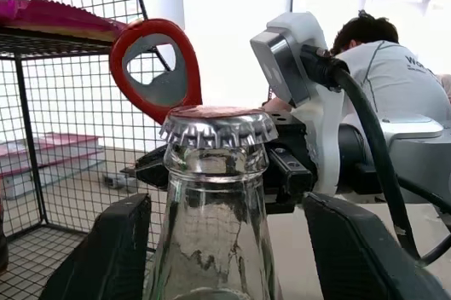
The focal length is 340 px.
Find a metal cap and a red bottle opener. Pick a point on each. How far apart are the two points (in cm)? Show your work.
Metal cap: at (190, 126), depth ≈ 9.5 cm
Red bottle opener: at (173, 89), depth ≈ 18.4 cm
Difference across the image ≈ 3.6 cm
Depth difference = 18.4 - 9.5 = 8.9 cm
Distance = √(difference across the image² + depth difference²) = √(3.6² + 8.9²) = 9.6 cm
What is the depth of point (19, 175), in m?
0.512
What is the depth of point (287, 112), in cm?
20.4
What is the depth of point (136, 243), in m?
0.088
